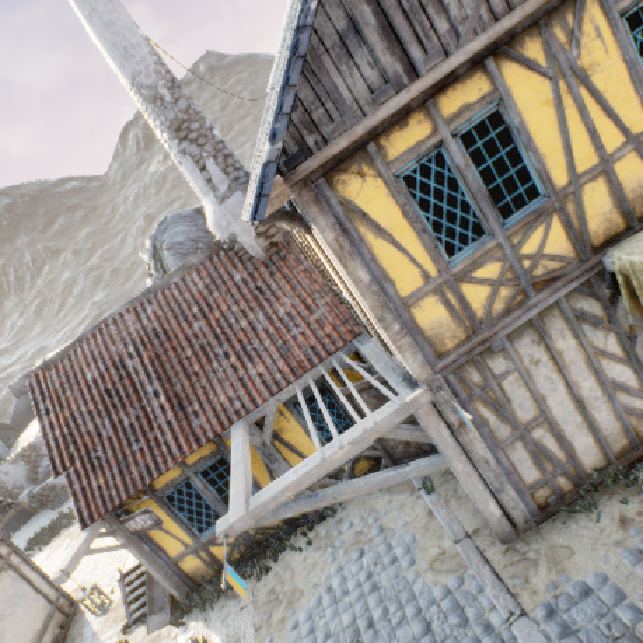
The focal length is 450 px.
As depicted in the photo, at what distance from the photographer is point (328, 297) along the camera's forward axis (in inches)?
349

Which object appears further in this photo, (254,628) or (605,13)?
(254,628)

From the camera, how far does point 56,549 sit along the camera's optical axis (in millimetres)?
15996

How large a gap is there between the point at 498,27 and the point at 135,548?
10321mm

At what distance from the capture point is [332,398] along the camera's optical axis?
29.8 ft

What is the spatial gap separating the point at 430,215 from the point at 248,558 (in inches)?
305

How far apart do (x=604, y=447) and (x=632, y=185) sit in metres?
3.54

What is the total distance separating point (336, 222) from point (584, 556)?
534cm

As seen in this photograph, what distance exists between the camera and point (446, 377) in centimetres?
592

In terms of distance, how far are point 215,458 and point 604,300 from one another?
23.4 feet

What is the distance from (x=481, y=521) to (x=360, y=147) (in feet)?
19.6

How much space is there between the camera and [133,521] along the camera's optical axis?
841cm

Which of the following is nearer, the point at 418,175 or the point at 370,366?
the point at 418,175

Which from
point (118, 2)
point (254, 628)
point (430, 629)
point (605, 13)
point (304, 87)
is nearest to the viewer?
point (304, 87)

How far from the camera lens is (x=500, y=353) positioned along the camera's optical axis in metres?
6.03

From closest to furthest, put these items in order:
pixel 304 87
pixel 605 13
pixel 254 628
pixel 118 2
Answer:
pixel 304 87 → pixel 605 13 → pixel 254 628 → pixel 118 2

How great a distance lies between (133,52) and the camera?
335 inches

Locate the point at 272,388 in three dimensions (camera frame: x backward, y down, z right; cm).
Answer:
(-842, 127, -95)

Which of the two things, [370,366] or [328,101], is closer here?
[328,101]

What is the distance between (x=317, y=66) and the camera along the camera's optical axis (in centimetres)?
451

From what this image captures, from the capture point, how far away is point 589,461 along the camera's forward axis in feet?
22.0

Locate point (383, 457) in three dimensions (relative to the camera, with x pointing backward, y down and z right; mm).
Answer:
(-9566, 2856, 1261)

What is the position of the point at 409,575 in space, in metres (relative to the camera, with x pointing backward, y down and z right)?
(-7.21, 4.00, 1.36)
